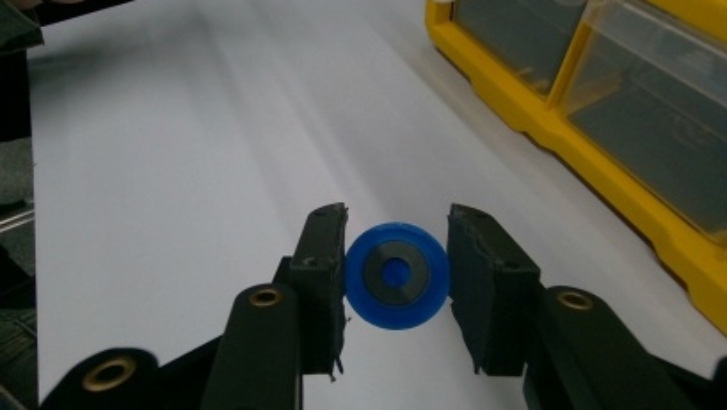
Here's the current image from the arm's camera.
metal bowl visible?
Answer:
Nope
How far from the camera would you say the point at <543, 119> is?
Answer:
9.8 inches
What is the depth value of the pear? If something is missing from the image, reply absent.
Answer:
absent
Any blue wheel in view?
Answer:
Yep
